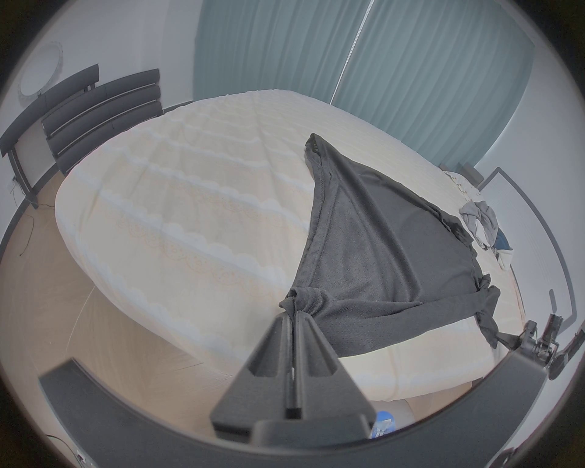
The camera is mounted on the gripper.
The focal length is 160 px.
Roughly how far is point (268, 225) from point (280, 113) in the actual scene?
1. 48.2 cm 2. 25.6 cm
1
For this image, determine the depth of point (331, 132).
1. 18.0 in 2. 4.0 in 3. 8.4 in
1
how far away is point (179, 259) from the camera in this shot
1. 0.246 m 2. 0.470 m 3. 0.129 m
3
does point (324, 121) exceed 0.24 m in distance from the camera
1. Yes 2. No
1
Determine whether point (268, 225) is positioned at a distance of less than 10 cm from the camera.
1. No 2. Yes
1
